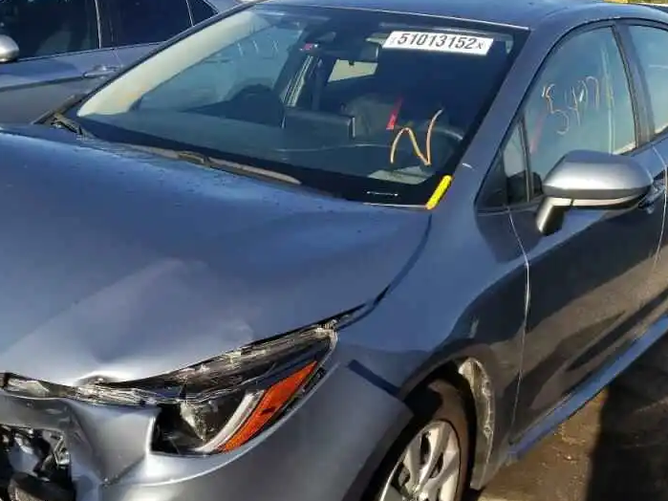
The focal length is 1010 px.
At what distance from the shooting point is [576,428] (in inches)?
169

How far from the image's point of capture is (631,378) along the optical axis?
4876mm

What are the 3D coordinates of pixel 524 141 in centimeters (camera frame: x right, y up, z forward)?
(59, 33, 322)

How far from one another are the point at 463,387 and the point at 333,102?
3.71ft

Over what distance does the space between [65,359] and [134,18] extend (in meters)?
5.05

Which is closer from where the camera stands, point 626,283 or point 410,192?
point 410,192

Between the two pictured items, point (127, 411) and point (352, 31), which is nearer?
point (127, 411)

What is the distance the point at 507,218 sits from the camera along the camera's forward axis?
304cm

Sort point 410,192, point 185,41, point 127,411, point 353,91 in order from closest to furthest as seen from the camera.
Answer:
point 127,411 < point 410,192 < point 353,91 < point 185,41

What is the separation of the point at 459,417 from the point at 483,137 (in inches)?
33.4

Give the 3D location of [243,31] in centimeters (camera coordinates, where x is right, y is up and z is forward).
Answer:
(-35, 85, 400)

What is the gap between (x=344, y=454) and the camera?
7.58ft

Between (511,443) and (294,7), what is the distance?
6.13 ft

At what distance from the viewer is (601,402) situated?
15.0 feet

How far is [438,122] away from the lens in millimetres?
3192

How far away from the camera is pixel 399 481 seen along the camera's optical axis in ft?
8.73

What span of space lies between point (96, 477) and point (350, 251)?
843mm

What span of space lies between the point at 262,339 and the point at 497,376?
3.26 feet

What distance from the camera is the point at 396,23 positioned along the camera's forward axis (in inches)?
143

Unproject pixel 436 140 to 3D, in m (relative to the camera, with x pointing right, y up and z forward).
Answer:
(0.31, 0.33, 3.13)

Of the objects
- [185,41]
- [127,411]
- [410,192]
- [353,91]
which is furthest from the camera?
[185,41]

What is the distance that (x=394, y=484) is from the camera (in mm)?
2638

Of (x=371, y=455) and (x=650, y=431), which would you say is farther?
(x=650, y=431)
